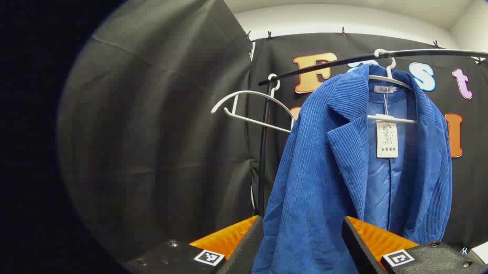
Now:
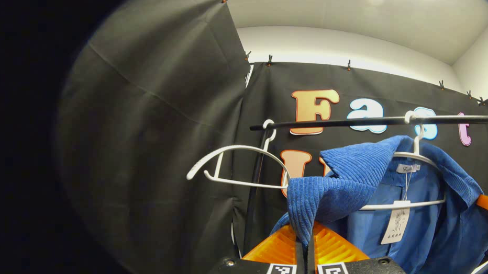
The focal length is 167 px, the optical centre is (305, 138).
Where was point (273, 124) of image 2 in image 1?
[276, 76]
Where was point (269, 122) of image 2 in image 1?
[273, 75]
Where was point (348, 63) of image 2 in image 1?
[342, 30]
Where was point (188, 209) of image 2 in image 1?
[211, 172]
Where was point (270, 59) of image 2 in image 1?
[270, 34]
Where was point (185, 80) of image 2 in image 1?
[197, 59]
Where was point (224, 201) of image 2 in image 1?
[243, 162]
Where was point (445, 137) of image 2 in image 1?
[444, 89]
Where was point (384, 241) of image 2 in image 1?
[379, 154]
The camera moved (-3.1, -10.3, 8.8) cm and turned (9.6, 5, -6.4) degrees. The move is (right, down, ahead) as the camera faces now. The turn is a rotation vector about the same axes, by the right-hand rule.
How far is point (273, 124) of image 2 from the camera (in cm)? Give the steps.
Match in image 1: (276, 76)
Lens distortion: too large to triangulate
Estimated depth: about 39.8 cm
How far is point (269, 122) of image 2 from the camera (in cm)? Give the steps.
Match in image 1: (273, 75)
Lens distortion: too large to triangulate
Estimated depth: about 40.1 cm
